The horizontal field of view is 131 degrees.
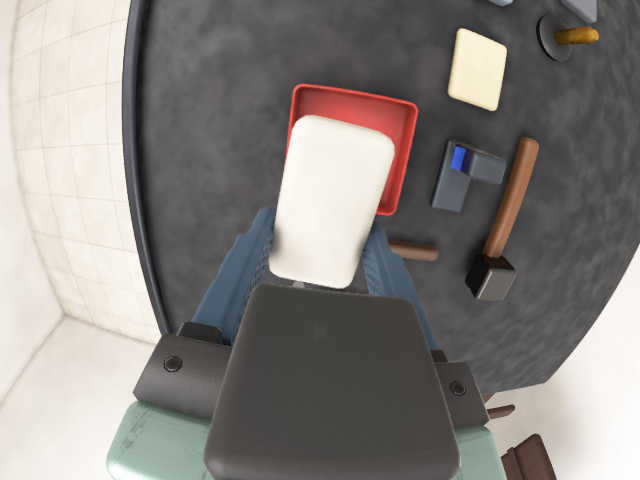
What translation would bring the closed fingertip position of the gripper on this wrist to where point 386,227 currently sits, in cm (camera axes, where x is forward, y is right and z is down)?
(19.2, 8.7, -0.8)

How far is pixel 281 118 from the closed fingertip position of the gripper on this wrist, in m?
0.187

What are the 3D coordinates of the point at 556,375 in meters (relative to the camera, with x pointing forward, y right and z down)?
(0.921, 1.175, 0.673)

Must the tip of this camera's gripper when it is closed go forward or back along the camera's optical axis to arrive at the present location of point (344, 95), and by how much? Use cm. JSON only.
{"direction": "forward", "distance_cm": 11.1}

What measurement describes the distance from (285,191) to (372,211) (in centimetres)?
4.4

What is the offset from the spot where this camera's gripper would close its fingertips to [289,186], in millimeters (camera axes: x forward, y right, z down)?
(-39, -14, -17)

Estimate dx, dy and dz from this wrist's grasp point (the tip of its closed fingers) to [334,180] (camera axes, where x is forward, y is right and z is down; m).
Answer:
(-0.041, 0.007, -0.019)

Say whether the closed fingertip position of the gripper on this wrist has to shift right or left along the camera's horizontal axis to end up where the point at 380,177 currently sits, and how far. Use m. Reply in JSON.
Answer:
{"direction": "right", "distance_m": 0.028}

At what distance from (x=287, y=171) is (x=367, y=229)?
49mm

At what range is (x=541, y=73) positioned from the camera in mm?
244

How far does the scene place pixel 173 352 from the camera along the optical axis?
0.056 meters

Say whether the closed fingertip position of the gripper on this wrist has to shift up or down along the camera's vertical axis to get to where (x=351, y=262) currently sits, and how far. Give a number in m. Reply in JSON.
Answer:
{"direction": "down", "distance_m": 0.020}

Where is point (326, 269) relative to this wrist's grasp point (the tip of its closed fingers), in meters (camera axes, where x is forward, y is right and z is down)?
(-0.018, 0.004, 0.024)

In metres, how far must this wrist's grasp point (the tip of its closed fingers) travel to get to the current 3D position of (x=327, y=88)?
0.163

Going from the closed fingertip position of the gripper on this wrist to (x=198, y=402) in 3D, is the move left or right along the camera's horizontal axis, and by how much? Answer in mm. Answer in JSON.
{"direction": "left", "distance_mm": 24}

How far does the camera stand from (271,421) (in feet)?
0.090

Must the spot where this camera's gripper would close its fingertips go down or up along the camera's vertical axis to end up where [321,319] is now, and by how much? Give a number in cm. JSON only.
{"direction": "down", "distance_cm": 2.1}

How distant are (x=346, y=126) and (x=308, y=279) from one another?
0.083m

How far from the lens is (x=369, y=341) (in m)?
0.041

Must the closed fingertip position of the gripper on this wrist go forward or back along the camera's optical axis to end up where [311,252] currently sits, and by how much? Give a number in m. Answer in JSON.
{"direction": "back", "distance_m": 0.023}
